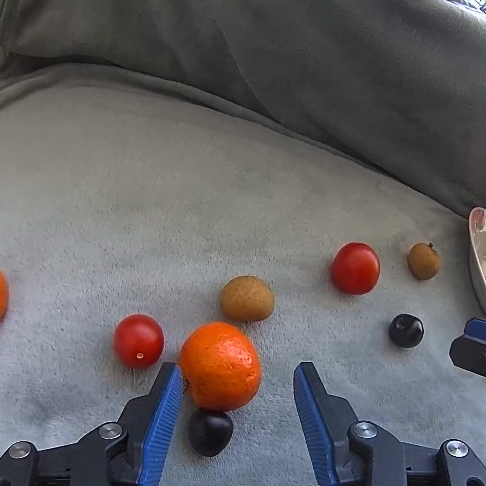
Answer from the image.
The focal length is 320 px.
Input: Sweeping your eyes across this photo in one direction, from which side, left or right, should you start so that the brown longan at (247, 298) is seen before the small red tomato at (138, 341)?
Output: Right
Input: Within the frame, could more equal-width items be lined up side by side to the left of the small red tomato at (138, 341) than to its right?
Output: No
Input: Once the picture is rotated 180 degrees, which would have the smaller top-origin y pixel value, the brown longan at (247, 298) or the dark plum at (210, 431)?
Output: The dark plum
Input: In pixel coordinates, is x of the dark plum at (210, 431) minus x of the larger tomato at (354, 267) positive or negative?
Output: Negative
